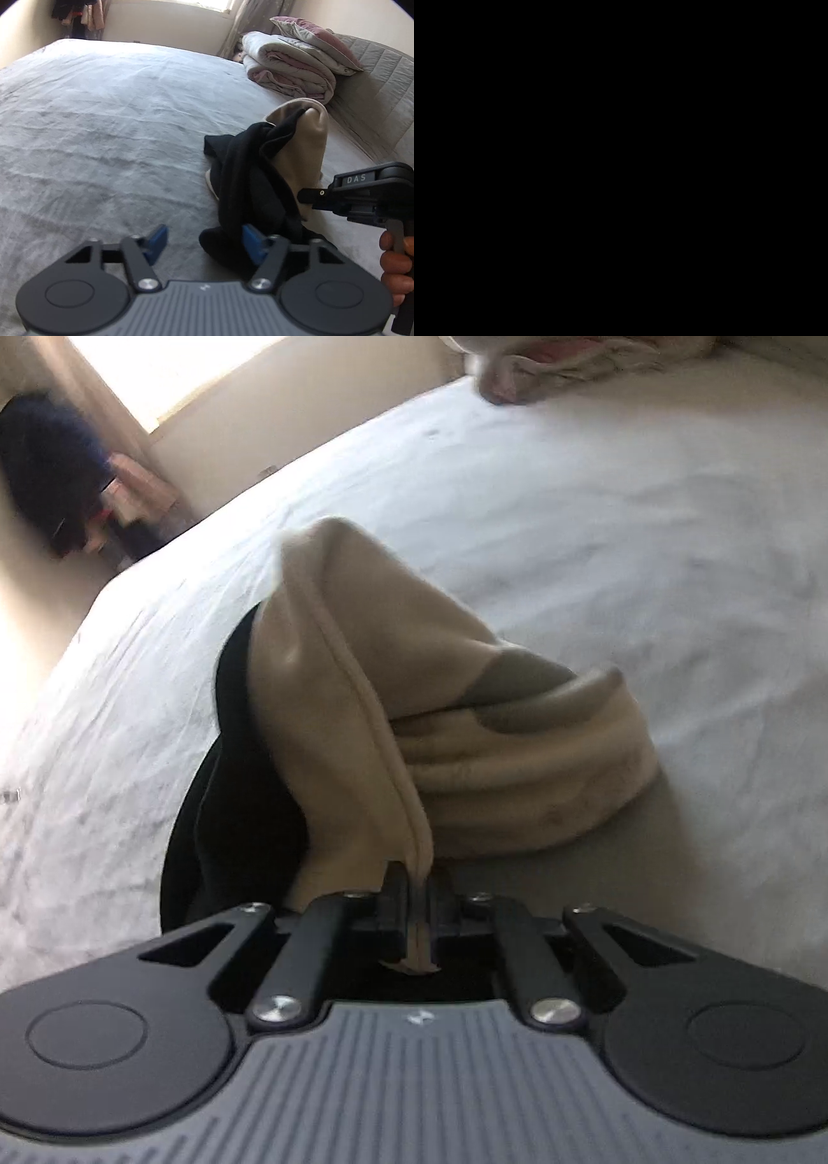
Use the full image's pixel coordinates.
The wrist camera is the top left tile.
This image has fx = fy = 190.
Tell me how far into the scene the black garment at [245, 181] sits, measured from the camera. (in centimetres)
Looks like 16.8 cm.
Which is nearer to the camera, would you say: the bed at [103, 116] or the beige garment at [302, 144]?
The beige garment, it seems.
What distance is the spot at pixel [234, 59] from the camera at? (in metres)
About 1.785 m from the camera.
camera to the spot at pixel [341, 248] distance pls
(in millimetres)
247 mm.
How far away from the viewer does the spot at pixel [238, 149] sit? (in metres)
About 0.184 m.
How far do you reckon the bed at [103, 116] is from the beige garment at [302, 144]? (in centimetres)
It's about 33.7 cm.
